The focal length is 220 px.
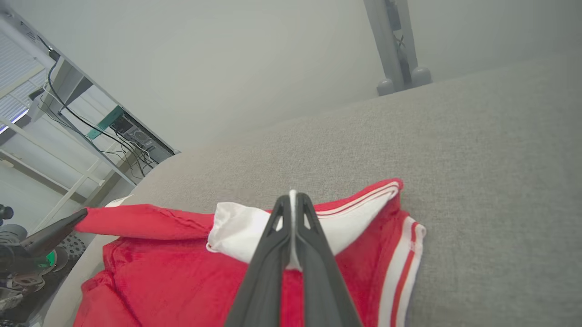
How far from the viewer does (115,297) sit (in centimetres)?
26.0

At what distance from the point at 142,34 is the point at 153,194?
1.655 feet

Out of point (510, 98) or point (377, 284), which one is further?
point (510, 98)

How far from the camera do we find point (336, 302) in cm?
5.6

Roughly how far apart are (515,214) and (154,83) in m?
0.97

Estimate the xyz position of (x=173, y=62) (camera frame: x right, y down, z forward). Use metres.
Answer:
(-0.362, -0.370, 0.686)

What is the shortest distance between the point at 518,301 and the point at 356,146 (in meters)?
0.17

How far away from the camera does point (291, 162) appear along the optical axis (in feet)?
0.92

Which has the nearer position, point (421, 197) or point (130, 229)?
point (421, 197)

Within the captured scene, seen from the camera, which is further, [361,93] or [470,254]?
[361,93]

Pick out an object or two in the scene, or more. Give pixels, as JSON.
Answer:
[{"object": "white sleeve", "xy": [235, 228]}]

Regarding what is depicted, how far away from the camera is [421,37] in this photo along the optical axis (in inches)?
17.50

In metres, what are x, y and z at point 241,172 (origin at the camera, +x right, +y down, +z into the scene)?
(-0.072, -0.014, 0.330)

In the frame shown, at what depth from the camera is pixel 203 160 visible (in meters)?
0.46

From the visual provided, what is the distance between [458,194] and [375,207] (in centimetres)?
6.1

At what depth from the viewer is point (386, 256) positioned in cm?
14.3

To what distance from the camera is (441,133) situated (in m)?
0.20

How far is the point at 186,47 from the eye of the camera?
0.63 m
